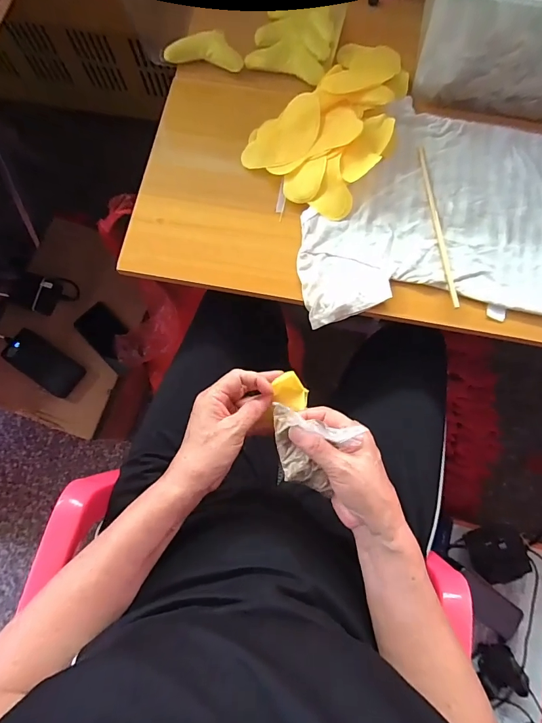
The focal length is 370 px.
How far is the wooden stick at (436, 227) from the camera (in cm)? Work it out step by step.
Edges: (418, 148), (456, 308)
Physical size: about 20.3 cm
Size in the image = sqrt((456 - 418)^2 + (308 - 148)^2) = 164 px
Distance from the camera = focal length * physical size / size in the image = 370 * 20.3 / 164 = 45.8 cm
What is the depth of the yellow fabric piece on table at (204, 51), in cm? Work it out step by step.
Edges: (163, 51), (243, 62)
Physical size: about 11.2 cm
Size in the image = sqrt((243 - 163)^2 + (62 - 51)^2) = 81 px
Distance from the camera = focal length * physical size / size in the image = 370 * 11.2 / 81 = 51.2 cm
